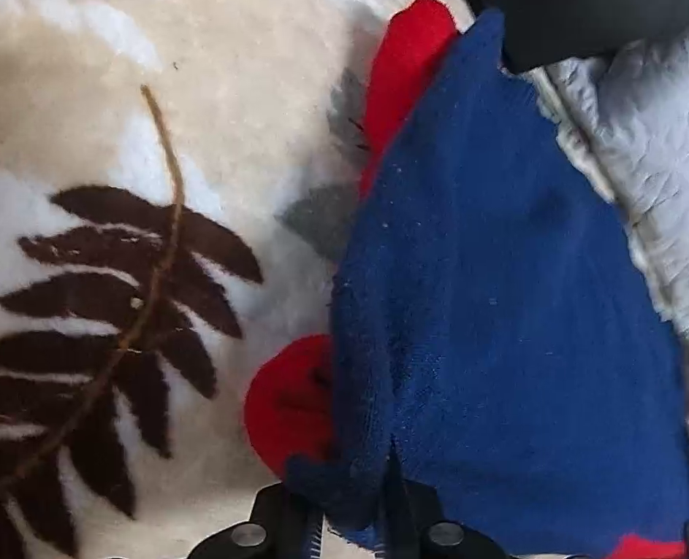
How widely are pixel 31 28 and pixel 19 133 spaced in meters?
0.034

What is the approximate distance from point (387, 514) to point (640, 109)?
1.324 feet

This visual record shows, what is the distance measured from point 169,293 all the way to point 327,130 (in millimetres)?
87

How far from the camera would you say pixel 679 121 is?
312 mm

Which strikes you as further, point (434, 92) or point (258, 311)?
point (434, 92)

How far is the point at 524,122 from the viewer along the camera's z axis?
0.714 feet

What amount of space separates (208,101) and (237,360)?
0.080 m

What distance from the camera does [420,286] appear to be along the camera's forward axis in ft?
0.372

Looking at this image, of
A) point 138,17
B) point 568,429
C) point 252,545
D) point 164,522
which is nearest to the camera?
point 252,545

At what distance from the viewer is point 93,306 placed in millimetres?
94

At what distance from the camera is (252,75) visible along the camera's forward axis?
0.466 feet

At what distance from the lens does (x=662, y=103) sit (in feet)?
1.008

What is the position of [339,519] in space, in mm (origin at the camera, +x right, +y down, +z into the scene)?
(-1, 52, 87)

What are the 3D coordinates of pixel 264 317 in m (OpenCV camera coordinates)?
(-0.023, 0.010, 0.125)

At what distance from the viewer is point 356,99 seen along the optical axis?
0.575 ft

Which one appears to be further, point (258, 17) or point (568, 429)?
point (568, 429)

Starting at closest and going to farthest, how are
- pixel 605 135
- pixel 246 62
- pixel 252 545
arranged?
pixel 252 545
pixel 246 62
pixel 605 135

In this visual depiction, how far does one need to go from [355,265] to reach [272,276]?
0.033m

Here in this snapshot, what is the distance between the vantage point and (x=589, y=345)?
204mm

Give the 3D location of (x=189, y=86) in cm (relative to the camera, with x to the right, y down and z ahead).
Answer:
(-4.7, -6.1, 12.4)

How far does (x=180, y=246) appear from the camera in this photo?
11.3 cm

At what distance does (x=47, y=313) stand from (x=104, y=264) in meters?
0.019

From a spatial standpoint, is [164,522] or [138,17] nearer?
[164,522]
